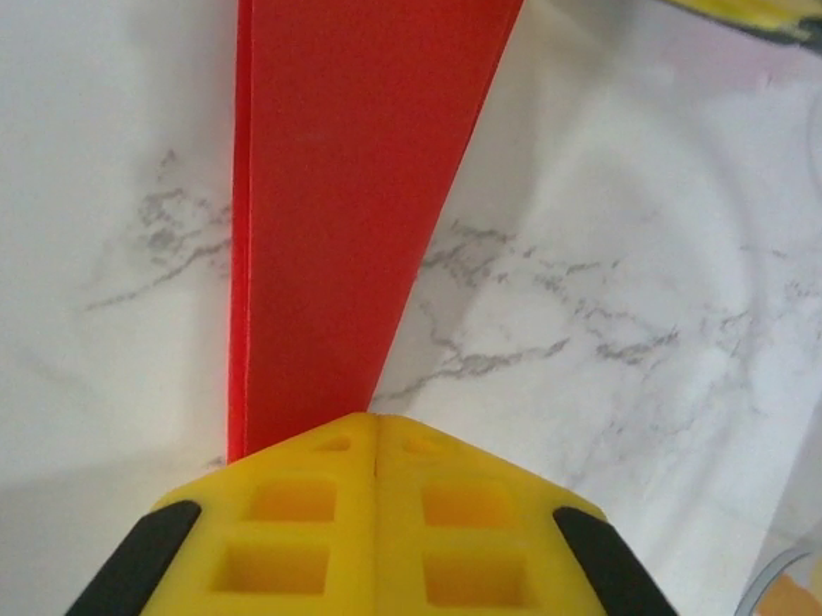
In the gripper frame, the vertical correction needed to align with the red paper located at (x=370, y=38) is 63 mm up.
